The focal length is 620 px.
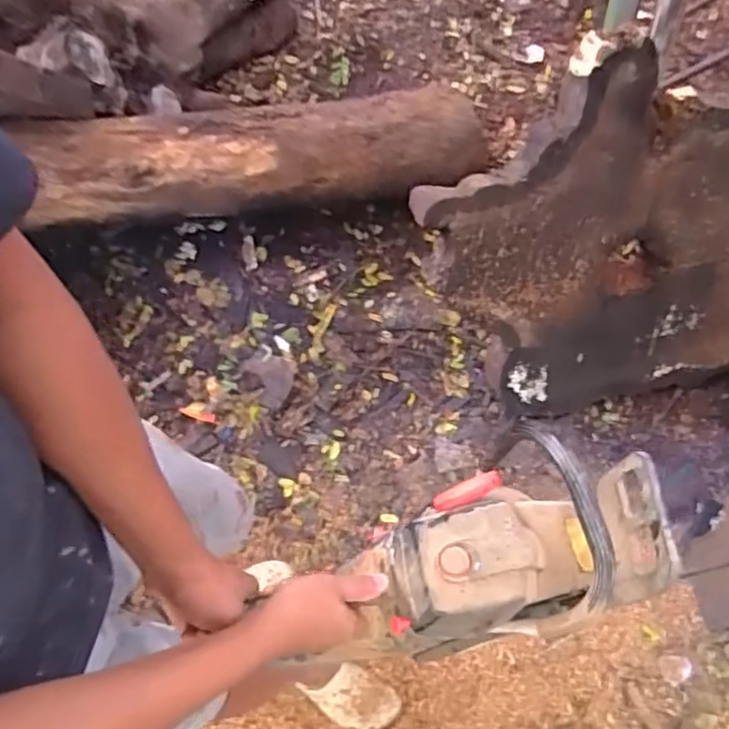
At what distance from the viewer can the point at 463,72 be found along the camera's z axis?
1788mm

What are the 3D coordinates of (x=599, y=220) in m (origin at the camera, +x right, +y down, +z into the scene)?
(0.425, -0.248, 1.085)

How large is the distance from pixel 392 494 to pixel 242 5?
123.5cm

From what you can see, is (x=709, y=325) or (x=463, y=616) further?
(x=709, y=325)

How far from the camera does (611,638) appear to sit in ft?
3.469

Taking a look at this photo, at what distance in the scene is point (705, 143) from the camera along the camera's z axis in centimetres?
101.9

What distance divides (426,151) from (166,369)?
2.488 feet

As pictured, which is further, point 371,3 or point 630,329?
point 371,3

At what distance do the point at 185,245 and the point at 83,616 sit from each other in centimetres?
125.5

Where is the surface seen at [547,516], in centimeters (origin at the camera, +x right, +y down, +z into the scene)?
(20.3, 16.8, 63.7)

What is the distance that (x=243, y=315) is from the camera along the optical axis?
157.1 cm

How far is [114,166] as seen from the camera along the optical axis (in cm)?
136.2

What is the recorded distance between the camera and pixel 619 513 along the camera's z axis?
2.084 feet

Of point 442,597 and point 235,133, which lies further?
point 235,133

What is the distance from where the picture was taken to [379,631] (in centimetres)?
61.7

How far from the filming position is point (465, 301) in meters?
1.157

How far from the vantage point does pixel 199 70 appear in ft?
5.587

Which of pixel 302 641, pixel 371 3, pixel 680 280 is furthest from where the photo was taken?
pixel 371 3

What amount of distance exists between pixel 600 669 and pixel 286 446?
2.622ft

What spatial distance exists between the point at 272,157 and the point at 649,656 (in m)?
1.256

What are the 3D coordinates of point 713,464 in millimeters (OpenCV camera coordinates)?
(768, 219, 1217)

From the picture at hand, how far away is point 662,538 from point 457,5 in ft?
5.741

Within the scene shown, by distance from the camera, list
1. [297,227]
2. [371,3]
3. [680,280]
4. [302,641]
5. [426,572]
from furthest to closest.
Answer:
1. [371,3]
2. [297,227]
3. [680,280]
4. [426,572]
5. [302,641]
